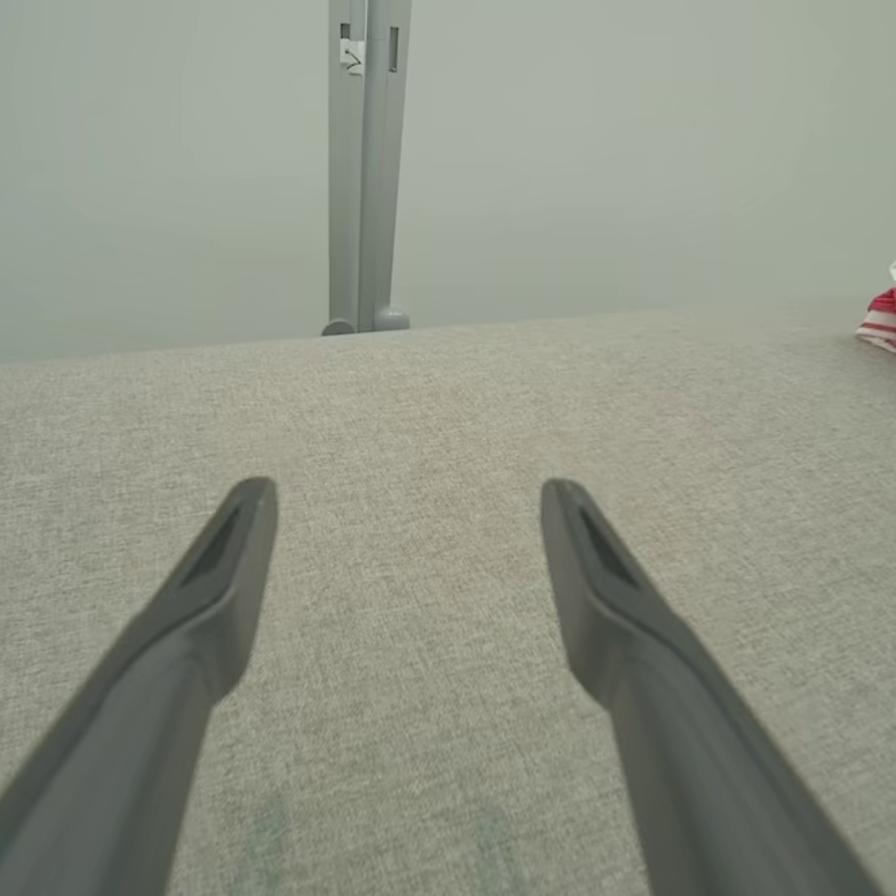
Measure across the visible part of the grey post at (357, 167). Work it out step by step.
Actual size ~ 6.7 cm
Opposite edges: (328, 167), (400, 168)
Size in the image = sqrt((400 - 328)**2 + (168 - 167)**2) = 72 px
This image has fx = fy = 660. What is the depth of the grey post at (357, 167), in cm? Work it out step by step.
Distance from the camera = focal length * actual size / size in the image = 660 * 6.7 / 72 = 61.4 cm
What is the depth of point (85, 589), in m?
0.18
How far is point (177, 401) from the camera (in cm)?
27.1
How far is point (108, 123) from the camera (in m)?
0.50
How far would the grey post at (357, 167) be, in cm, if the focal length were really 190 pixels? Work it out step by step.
Distance from the camera = focal length * actual size / size in the image = 190 * 6.7 / 72 = 17.7 cm
